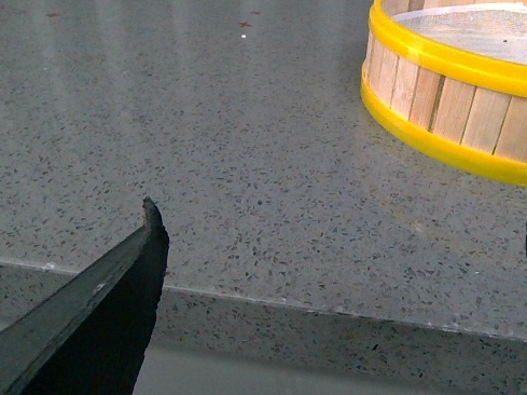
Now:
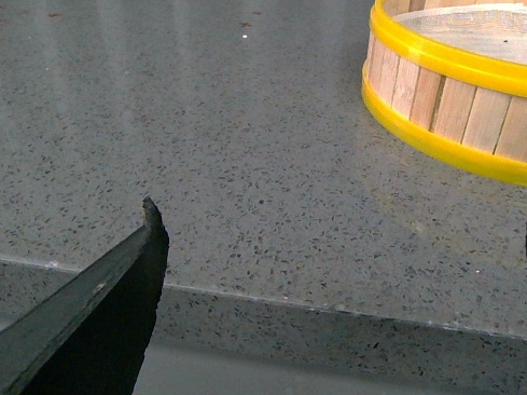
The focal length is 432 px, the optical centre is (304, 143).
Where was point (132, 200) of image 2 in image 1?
[129, 201]
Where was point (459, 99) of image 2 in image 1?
[458, 99]
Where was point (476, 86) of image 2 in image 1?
[476, 86]
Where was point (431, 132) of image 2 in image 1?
[430, 132]
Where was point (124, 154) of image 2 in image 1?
[122, 155]
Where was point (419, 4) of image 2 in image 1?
[418, 4]
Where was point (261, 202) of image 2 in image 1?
[259, 203]
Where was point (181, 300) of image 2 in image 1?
[179, 302]
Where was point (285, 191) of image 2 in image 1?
[283, 192]
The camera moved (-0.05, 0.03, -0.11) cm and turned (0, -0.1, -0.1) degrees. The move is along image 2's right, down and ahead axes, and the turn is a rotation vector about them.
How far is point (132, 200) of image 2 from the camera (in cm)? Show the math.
Same point in image 1: (129, 201)
Lens distortion: small
Corrected for the turn = (129, 201) rotated by (0, 0.1, 0.1) degrees = (130, 201)
Shift in x = 130 − 132 = -2 px, too small to triangulate
Depth by eye ≈ 21.5 cm
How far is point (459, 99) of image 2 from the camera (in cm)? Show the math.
Same point in image 1: (458, 99)
Lens distortion: small
Corrected for the turn = (458, 99) rotated by (0, 0.1, 0.1) degrees = (459, 99)
Shift in x = 459 − 459 = 0 px, too small to triangulate
Depth by eye ≈ 23.5 cm
